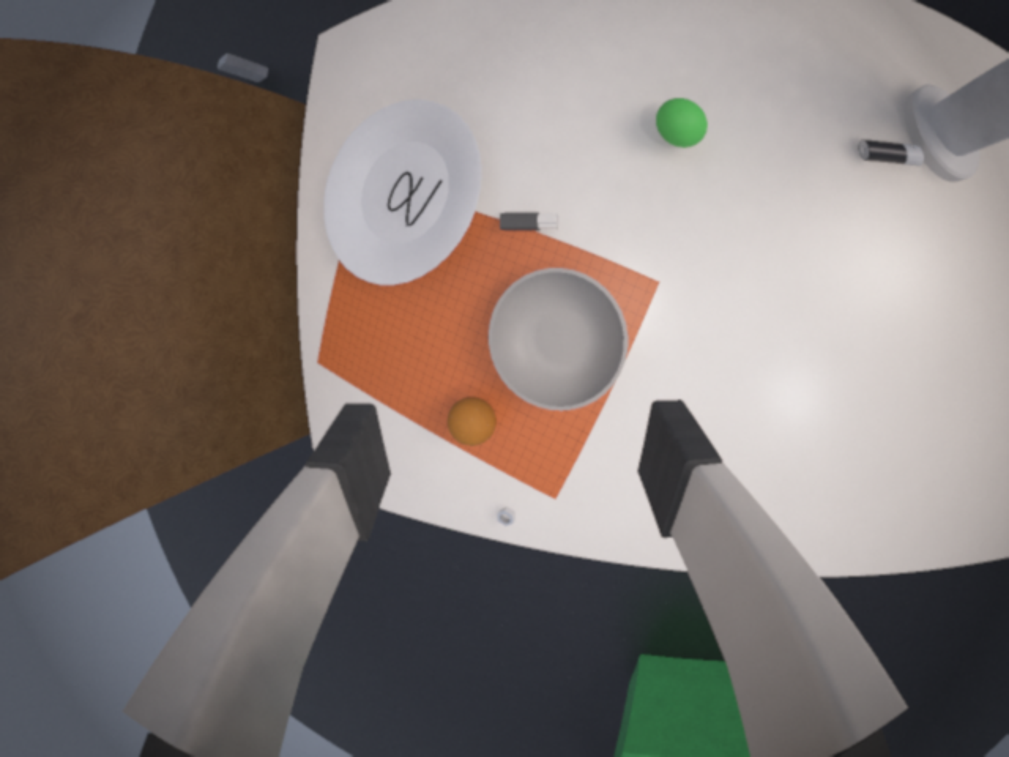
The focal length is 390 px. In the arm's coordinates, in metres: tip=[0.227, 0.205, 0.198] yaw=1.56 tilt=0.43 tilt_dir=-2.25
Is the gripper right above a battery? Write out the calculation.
Battery: at (883, 155)
Where the gripper would land: (607, 339)
Gap right in the picture ≈ 0.241 m
Gap up in the picture ≈ 0.166 m
Picture right, in the arm's axes = (cos(yaw), sin(yaw)) = (cos(1.56), sin(1.56)) = (0.011, 1.000)
Picture up, in the arm's axes = (-sin(yaw), cos(yaw)) = (-1.000, 0.011)
Move = gap right * picture right + gap up * picture up = 0.241 * (0.011, 1.000) + 0.166 * (-1.000, 0.011) = (-0.163, 0.243) m
Target = tip + move = (0.227, 0.205) + (-0.163, 0.243) = (0.064, 0.448) m
Distance to move = sqrt((-0.163)^2 + 0.243^2) = 0.293 m
Lined up (within 0.02 m)? 0.293 >= 0.02, so no
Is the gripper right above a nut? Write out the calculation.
Nut: at (503, 519)
Where the gripper would land: (607, 339)
Gap right in the picture ≈ -0.091 m
Gap up in the picture ≈ -0.180 m
Picture right, in the arm's axes = (cos(yaw), sin(yaw)) = (cos(1.56), sin(1.56)) = (0.011, 1.000)
Picture up, in the arm's axes = (-sin(yaw), cos(yaw)) = (-1.000, 0.011)
Move = gap right * picture right + gap up * picture up = -0.091 * (0.011, 1.000) + (-0.180) * (-1.000, 0.011) = (0.179, -0.093) m
Target = tip + move = (0.227, 0.205) + (0.179, -0.093) = (0.406, 0.112) m
Distance to move = sqrt(0.179^2 + (-0.093)^2) = 0.202 m
Lined up (within 0.02 m)? 0.202 >= 0.02, so no
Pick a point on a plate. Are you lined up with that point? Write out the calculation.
Plate: at (374, 175)
Where the gripper would land: (607, 339)
Gap right in the picture ≈ -0.221 m
Gap up in the picture ≈ 0.162 m
Picture right, in the arm's axes = (cos(yaw), sin(yaw)) = (cos(1.56), sin(1.56)) = (0.011, 1.000)
Picture up, in the arm's axes = (-sin(yaw), cos(yaw)) = (-1.000, 0.011)
Move = gap right * picture right + gap up * picture up = -0.221 * (0.011, 1.000) + 0.162 * (-1.000, 0.011) = (-0.164, -0.219) m
Target = tip + move = (0.227, 0.205) + (-0.164, -0.219) = (0.063, -0.014) m
Distance to move = sqrt((-0.164)^2 + (-0.219)^2) = 0.274 m
Lined up (within 0.02 m)? 0.274 >= 0.02, so no
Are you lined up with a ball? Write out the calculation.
Ball: at (472, 421)
Where the gripper would land: (607, 339)
Gap right in the picture ≈ -0.102 m
Gap up in the picture ≈ -0.066 m
Picture right, in the arm's axes = (cos(yaw), sin(yaw)) = (cos(1.56), sin(1.56)) = (0.011, 1.000)
Picture up, in the arm's axes = (-sin(yaw), cos(yaw)) = (-1.000, 0.011)
Move = gap right * picture right + gap up * picture up = -0.102 * (0.011, 1.000) + (-0.066) * (-1.000, 0.011) = (0.065, -0.103) m
Target = tip + move = (0.227, 0.205) + (0.065, -0.103) = (0.292, 0.102) m
Distance to move = sqrt(0.065^2 + (-0.103)^2) = 0.122 m
Lined up (within 0.02 m)? 0.122 >= 0.02, so no
